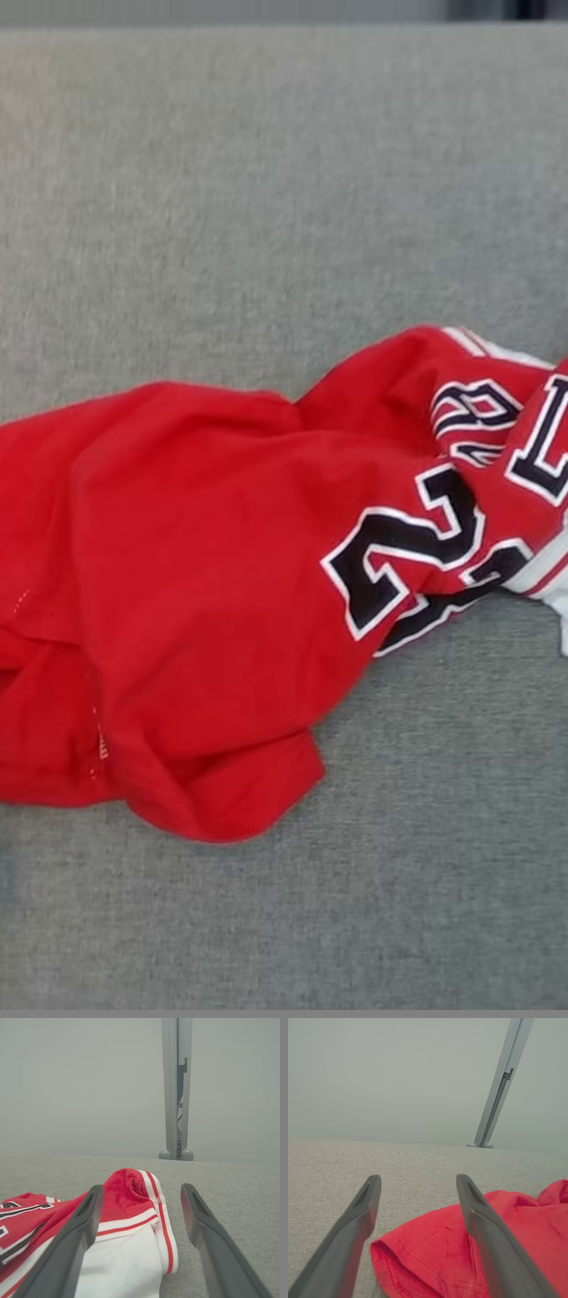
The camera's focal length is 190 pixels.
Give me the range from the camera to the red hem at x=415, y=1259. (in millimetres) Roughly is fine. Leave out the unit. 160
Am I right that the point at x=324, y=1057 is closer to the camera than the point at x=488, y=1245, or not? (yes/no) no
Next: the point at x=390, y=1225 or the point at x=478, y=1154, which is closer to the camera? point at x=390, y=1225
